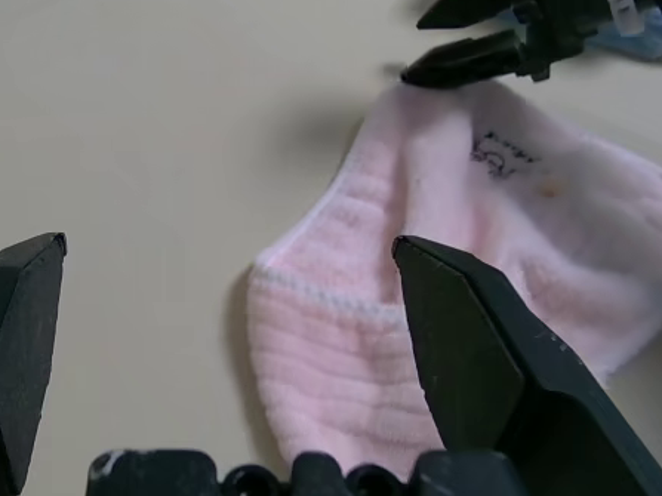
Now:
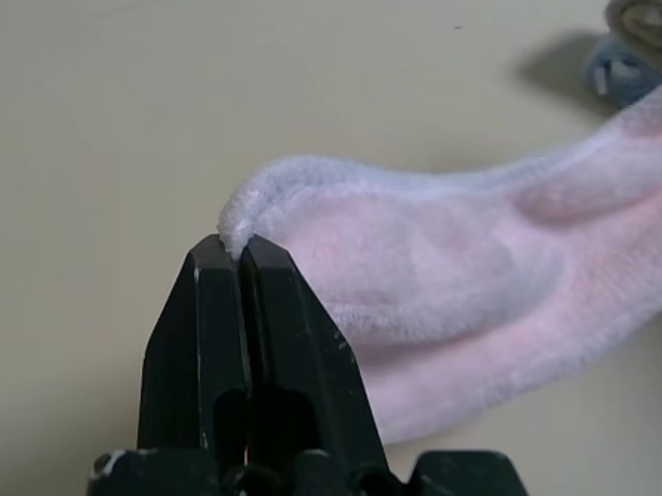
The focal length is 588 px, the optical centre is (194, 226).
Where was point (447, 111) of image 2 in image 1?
[338, 56]
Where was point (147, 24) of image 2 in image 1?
[30, 35]
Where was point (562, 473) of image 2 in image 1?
hidden
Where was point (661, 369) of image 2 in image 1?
[579, 256]
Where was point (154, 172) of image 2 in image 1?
[47, 172]
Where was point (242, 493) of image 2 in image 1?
on the gripper
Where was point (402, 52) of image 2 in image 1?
[286, 11]
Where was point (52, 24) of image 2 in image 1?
out of view
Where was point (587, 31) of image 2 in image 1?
out of view
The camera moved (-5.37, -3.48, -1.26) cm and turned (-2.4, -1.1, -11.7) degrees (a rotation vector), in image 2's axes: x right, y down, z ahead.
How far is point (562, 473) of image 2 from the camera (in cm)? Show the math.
Match in image 1: hidden, so can't triangulate
Depth ≈ 29.0 cm
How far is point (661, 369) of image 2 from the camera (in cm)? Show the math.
Match in image 1: (579, 256)
Lens distortion: small
With the camera's turn undone = (579, 256) rotated by (2.4, 1.1, 11.7) degrees = (582, 311)
Disparity in x = 582 - 661 = -79 px
Pixels from centre = 582 - 194 = 388 px
Depth = (focal length * move right - pixels from centre * move ahead) / disparity = (588 * (-5.37) - 388 * (-1.26)) / (-79) = (-3157.56 - (-488.88)) / (-79) = -2668.68 / (-79) = 33.8 cm
